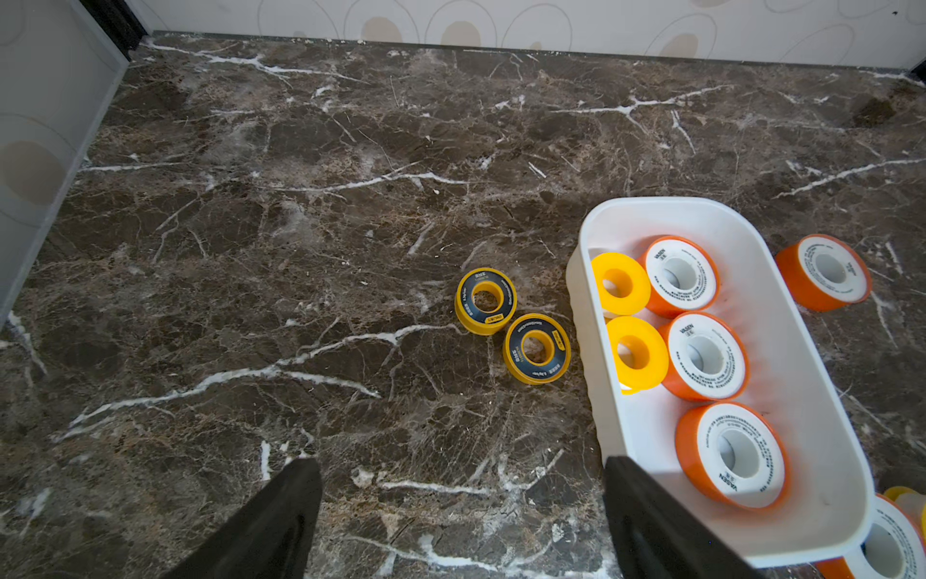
1. Is the orange sealing tape spool at (x=728, y=447) small enough across to fit a 0.039 m opening?
[a] Yes
[b] No
[b]
2. Compute the depth of the plain yellow plastic tape spool at (x=615, y=268) in camera coordinates.
[a] 0.298 m
[b] 0.525 m
[c] 0.169 m
[a]
